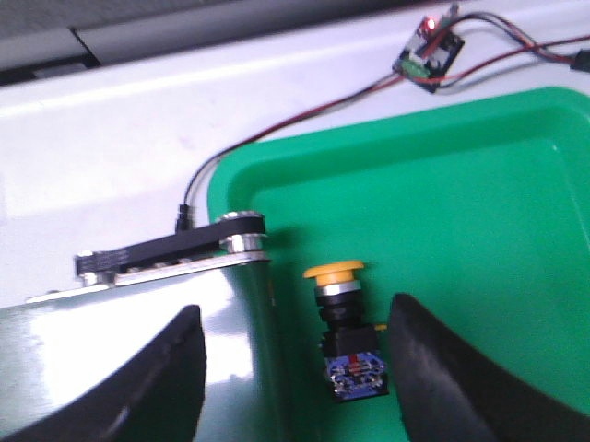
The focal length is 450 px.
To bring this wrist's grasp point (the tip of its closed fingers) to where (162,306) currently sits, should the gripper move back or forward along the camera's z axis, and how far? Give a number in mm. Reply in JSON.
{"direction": "forward", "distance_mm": 112}

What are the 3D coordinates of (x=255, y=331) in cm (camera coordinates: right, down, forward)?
(-1.8, 6.0, 22.5)

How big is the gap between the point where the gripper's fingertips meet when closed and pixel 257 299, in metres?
0.115

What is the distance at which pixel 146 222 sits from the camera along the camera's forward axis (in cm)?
31.0

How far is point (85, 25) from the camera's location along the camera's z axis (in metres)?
0.315

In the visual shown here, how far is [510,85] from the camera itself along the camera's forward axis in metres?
0.322

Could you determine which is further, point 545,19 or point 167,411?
point 545,19

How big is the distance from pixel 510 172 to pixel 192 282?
21.9cm

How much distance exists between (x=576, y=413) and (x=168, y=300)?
0.195 metres

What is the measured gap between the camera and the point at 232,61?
340 millimetres

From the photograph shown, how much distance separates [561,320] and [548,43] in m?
0.189

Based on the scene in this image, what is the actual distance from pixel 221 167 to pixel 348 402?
164 millimetres

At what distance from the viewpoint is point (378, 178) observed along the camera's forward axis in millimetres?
308

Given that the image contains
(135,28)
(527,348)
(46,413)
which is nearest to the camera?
(46,413)

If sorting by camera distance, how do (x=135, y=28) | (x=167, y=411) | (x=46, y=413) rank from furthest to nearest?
(x=135, y=28) > (x=46, y=413) > (x=167, y=411)

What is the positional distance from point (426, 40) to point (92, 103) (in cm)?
24.7

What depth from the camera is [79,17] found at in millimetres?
284

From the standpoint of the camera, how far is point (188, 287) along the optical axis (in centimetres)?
23.0

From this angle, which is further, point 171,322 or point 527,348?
point 527,348

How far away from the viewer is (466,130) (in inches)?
11.51

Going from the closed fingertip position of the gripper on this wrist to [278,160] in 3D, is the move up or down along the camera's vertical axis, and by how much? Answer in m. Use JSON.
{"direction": "up", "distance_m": 0.064}

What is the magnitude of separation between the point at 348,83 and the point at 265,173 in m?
0.094

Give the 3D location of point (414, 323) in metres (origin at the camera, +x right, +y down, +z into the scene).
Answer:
(0.026, 0.024, 0.095)

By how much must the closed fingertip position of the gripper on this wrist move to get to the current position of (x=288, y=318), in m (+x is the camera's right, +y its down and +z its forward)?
(-0.005, 0.037, 0.172)

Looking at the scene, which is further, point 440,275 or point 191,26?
point 191,26

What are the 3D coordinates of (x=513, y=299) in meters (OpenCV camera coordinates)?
(0.138, 0.056, 0.286)

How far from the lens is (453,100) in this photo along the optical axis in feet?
1.052
